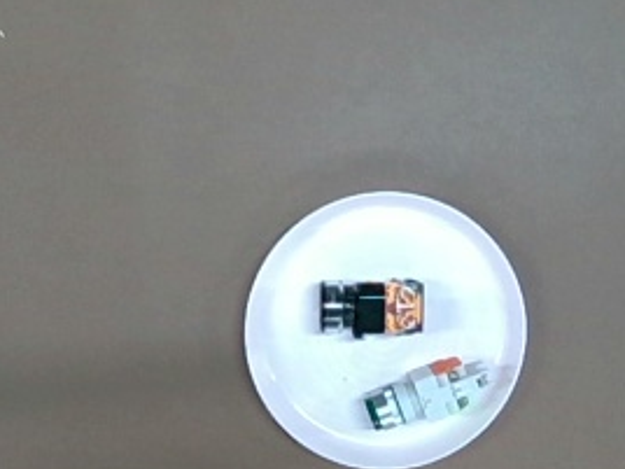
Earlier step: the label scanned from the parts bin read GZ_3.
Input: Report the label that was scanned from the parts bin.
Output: The label scanned from the parts bin was GZ_3.
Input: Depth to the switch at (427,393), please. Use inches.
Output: 22.6 inches from the camera.
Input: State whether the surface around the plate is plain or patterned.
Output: Plain
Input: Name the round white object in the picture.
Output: A plate
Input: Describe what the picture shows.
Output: Two small electrical components, one black and orange and the other grey with a red-orange part, lie on a round white plate on a plain brownish-grey surface.
